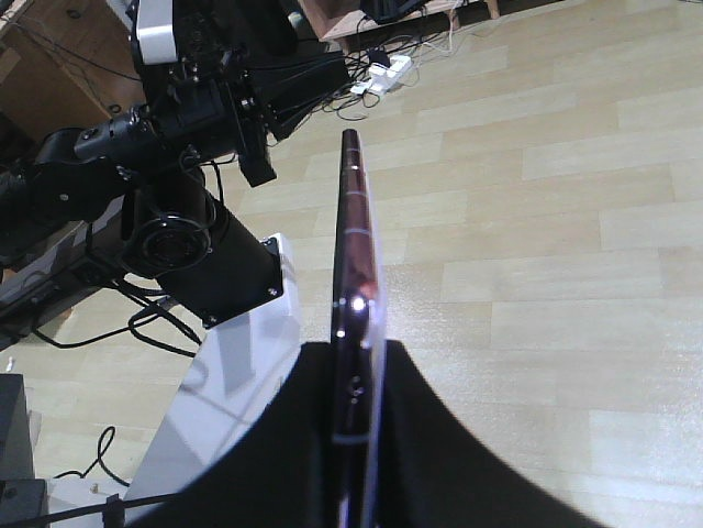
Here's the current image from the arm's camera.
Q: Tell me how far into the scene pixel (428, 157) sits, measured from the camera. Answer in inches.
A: It's about 69.5 in away.
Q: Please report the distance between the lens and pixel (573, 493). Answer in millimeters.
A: Somewhere near 1063 mm.
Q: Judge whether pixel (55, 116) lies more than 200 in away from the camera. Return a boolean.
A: false
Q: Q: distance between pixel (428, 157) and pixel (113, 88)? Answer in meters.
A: Somewhere around 1.425 m.
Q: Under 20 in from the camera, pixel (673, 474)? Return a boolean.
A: false
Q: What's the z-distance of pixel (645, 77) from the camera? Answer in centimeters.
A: About 157.8 cm from the camera.
